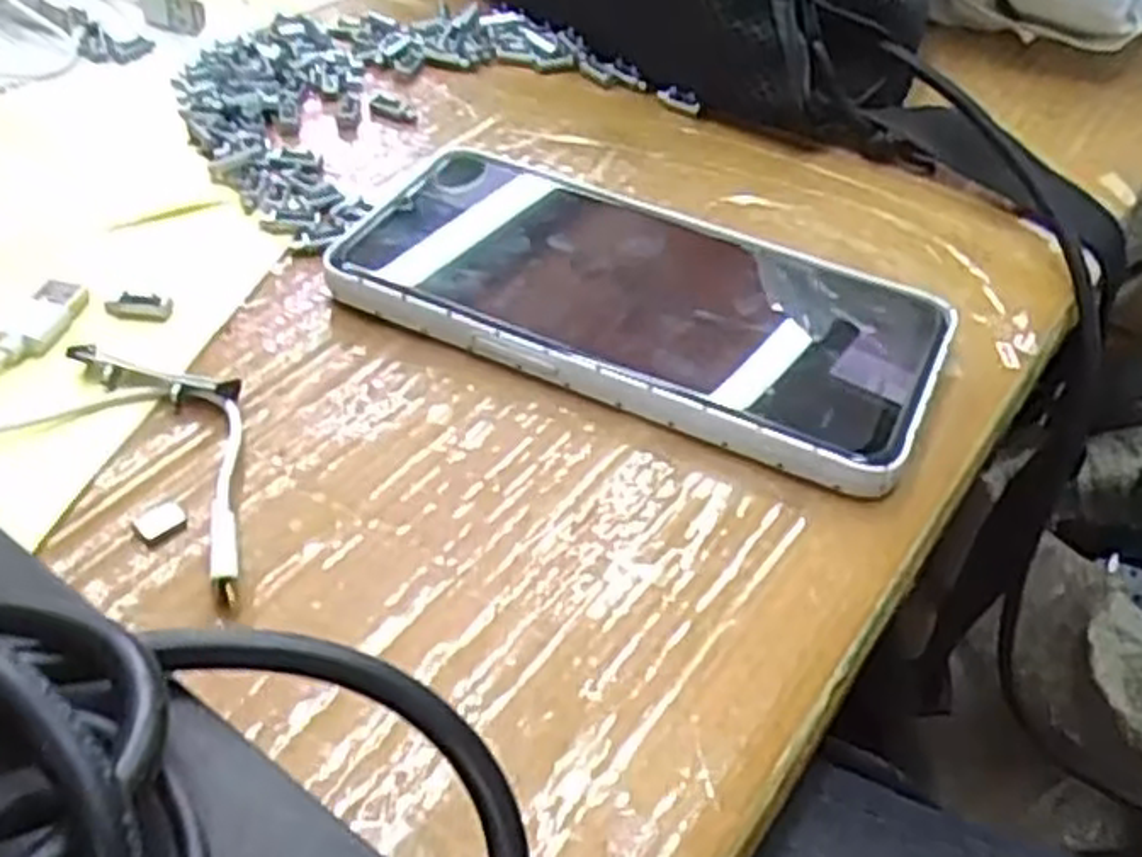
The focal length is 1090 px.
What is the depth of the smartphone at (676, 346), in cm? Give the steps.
Edge pixels: (357, 223), (927, 410)
True span across the view ≈ 16.8 cm
Span in pixels = √((927 - 357)² + (410 - 223)²) = 600 px
Distance = focal length × true span / span in pixels = 1090 × 16.8 / 600 = 30.5 cm
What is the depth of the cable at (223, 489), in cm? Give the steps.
Edge pixels: (73, 345), (236, 603)
True span across the view ≈ 7.3 cm
Span in pixels = √((236 - 73)² + (603 - 345)²) = 305 px
Distance = focal length × true span / span in pixels = 1090 × 7.3 / 305 = 26.1 cm
